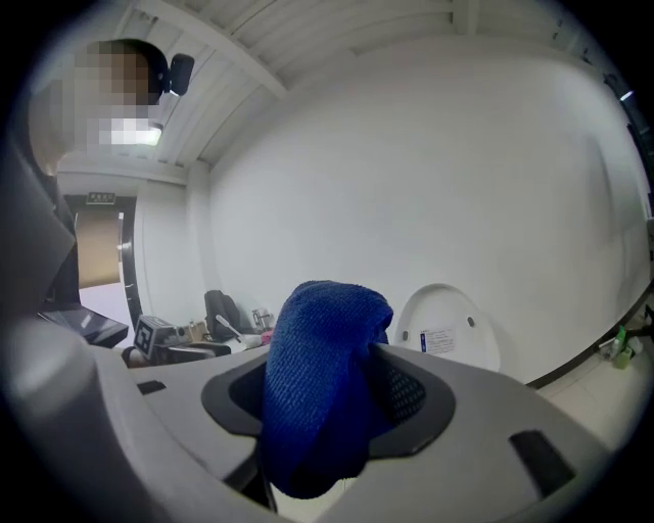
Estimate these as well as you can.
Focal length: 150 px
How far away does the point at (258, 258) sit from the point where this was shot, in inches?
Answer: 44.1 inches.
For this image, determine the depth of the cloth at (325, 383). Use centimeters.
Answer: 6.5 centimeters.
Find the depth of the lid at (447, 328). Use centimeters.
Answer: 50.7 centimeters.
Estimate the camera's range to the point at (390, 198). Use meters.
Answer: 0.717 meters.
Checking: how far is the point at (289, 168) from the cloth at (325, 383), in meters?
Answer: 1.216 meters.
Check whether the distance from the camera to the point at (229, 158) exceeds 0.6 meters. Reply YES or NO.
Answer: YES.
